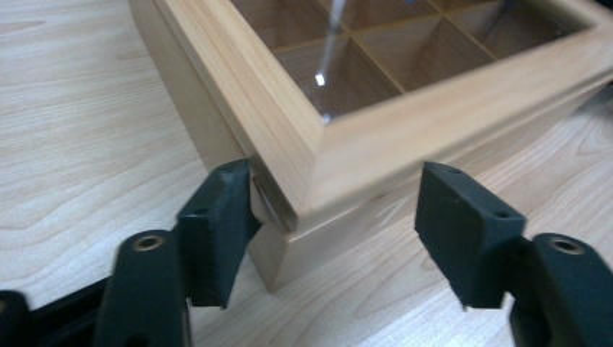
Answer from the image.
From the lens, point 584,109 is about 281 mm away.
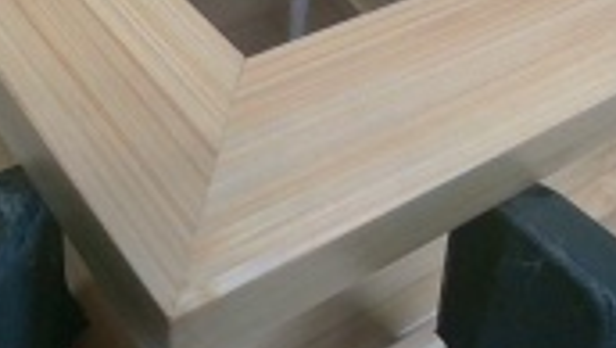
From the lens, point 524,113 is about 87 mm away.
